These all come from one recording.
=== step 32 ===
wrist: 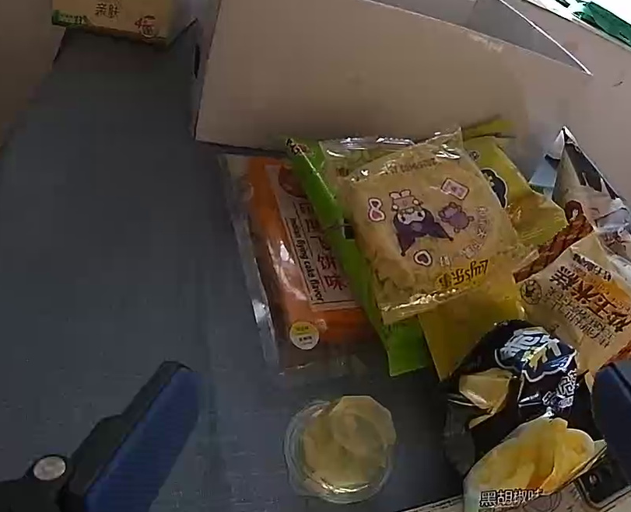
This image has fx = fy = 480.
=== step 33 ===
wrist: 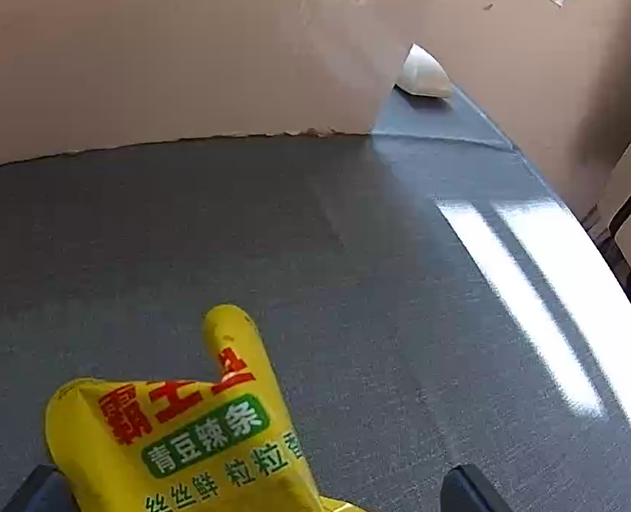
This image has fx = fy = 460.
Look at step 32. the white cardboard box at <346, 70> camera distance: 286 mm
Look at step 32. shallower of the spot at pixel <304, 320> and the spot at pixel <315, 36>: the spot at pixel <304, 320>
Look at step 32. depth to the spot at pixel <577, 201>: 280 mm
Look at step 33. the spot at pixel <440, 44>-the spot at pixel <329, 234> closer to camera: the spot at pixel <329, 234>
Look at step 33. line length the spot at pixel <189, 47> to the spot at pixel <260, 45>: 31 mm
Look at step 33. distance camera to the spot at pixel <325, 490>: 122 mm
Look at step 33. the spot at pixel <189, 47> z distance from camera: 167 mm
